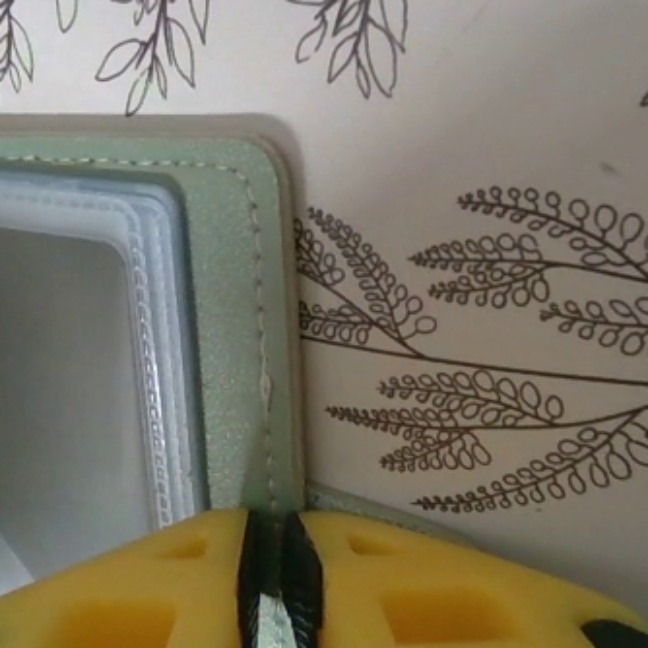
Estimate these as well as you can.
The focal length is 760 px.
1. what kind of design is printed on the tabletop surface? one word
Leaves
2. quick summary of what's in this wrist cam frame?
Yellow gripper fingers are over a green stitched mat with a clear plastic container on it, on a pale surface printed with dark leafy branches.
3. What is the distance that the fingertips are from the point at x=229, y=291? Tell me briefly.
3.3 centimeters in a straight line.
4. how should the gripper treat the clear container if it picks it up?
Grip the rim gently, keep it level
